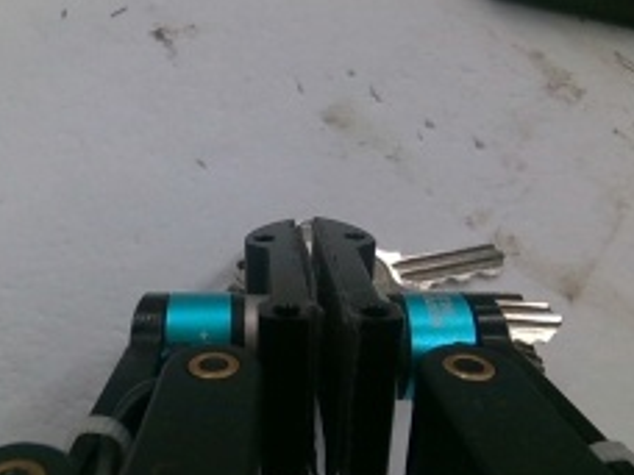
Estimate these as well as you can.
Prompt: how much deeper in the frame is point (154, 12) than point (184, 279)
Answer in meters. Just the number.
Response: 0.043

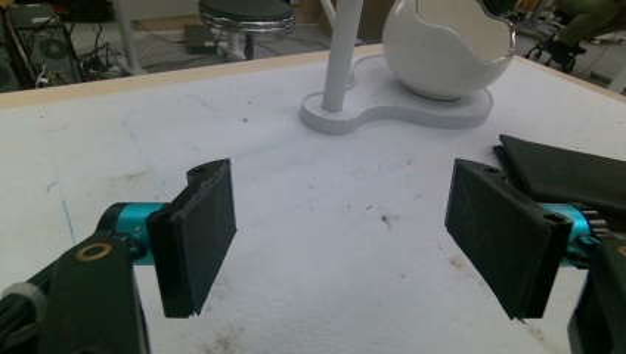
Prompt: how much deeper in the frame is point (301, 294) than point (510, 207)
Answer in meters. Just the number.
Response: 0.094

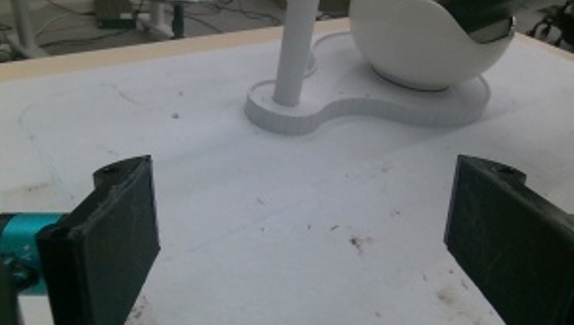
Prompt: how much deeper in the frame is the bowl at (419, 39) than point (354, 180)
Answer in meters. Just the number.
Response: 0.047

